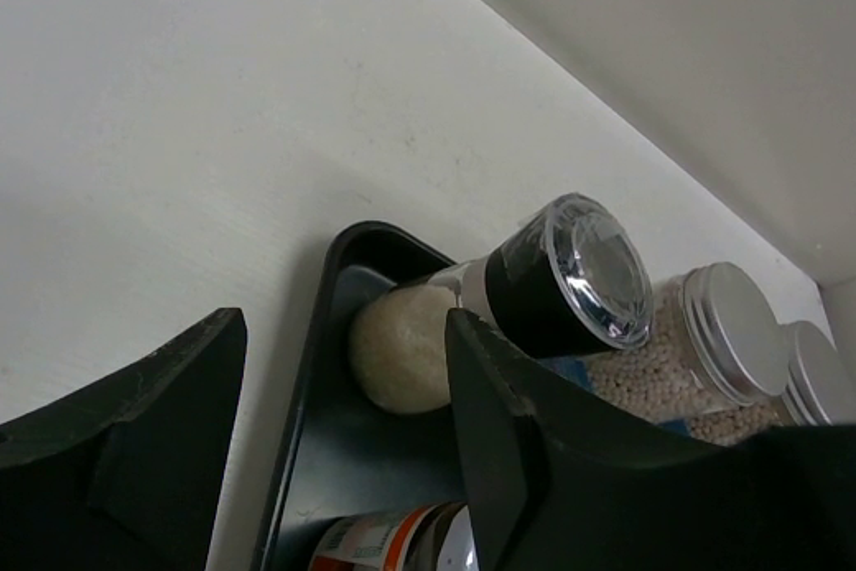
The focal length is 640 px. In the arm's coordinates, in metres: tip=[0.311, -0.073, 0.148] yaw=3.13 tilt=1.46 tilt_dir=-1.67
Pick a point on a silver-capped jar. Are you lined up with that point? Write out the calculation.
Silver-capped jar: at (713, 356)
Spot straight below the gripper: (131, 444)
Gap right in the picture ≈ 0.167 m
Gap up in the picture ≈ 0.029 m
Picture right, in the arm's axes = (cos(yaw), sin(yaw)) = (cos(3.13), sin(3.13)) = (-1.000, 0.012)
Picture up, in the arm's axes = (-sin(yaw), cos(yaw)) = (-0.012, -1.000)
Move = gap right × picture right + gap up × picture up = 0.167 × (-1.000, 0.012) + 0.029 × (-0.012, -1.000) = (-0.167, -0.027) m
New position = tip + move = (0.311, -0.073) + (-0.167, -0.027) = (0.144, -0.100) m
Length of the move = √((-0.167)² + (-0.027)²) = 0.169 m
Lined up (within 0.02 m)? 0.169 ≥ 0.02, so no
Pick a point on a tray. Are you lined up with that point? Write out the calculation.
Tray: at (351, 456)
Spot straight below the gripper: (131, 444)
Gap right in the picture ≈ 0.102 m
Gap up in the picture ≈ 0.010 m
Picture right, in the arm's axes = (cos(yaw), sin(yaw)) = (cos(3.13), sin(3.13)) = (-1.000, 0.012)
Picture up, in the arm's axes = (-sin(yaw), cos(yaw)) = (-0.012, -1.000)
Move = gap right × picture right + gap up × picture up = 0.102 × (-1.000, 0.012) + 0.010 × (-0.012, -1.000) = (-0.102, -0.009) m
New position = tip + move = (0.311, -0.073) + (-0.102, -0.009) = (0.209, -0.082) m
Length of the move = √((-0.102)² + (-0.009)²) = 0.102 m
Lined up (within 0.02 m)? 0.102 ≥ 0.02, so no
